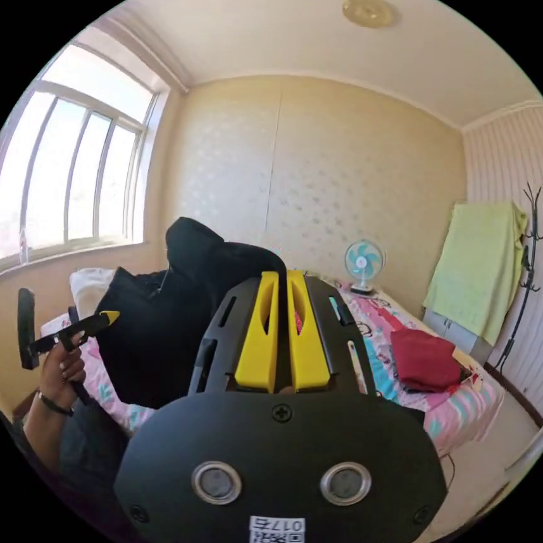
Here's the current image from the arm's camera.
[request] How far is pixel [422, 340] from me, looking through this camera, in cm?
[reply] 58.8
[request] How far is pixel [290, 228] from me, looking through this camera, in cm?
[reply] 181.6
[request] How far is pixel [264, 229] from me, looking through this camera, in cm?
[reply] 186.0
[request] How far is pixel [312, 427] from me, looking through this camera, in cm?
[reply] 3.9
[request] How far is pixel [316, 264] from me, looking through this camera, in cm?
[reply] 185.0
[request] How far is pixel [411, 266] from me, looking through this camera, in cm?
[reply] 169.4
